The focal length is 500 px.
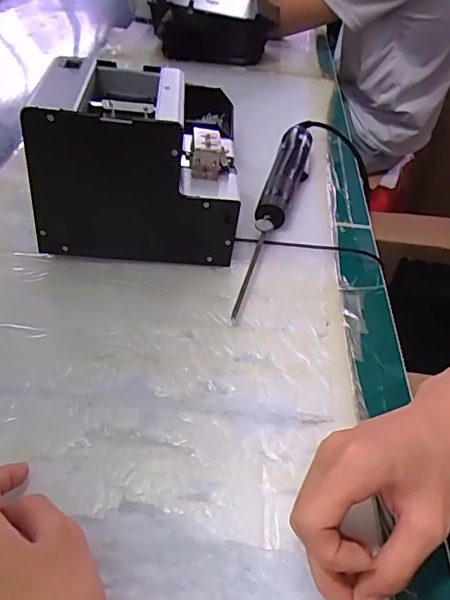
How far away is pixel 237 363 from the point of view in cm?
40.2

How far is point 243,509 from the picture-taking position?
0.313 meters

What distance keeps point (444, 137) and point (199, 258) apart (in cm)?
157.5

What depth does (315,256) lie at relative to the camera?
0.516m

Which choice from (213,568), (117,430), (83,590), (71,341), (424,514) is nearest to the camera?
(83,590)

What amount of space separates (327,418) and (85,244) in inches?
10.42

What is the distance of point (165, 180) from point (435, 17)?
90.1 cm

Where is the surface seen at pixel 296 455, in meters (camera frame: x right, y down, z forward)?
(0.048, 0.106, 0.344)

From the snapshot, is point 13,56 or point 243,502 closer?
point 243,502

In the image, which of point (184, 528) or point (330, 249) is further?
point (330, 249)

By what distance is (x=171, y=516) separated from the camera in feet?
1.002

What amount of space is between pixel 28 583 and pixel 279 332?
264 millimetres

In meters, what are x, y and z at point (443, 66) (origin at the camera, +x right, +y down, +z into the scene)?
(0.478, -0.511, 1.100)

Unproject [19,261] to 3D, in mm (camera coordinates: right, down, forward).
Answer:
(-190, -35, 465)

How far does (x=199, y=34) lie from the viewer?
2.916 feet

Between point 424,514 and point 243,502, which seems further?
point 243,502

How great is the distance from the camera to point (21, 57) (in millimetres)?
1493

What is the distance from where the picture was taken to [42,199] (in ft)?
1.415

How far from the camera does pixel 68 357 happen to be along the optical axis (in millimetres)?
387

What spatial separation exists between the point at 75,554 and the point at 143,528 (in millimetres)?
61

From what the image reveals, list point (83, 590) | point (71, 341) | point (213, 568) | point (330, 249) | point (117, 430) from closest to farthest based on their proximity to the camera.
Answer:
point (83, 590)
point (213, 568)
point (117, 430)
point (71, 341)
point (330, 249)

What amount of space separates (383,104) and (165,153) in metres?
0.903

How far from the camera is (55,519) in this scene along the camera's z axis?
26.4 centimetres
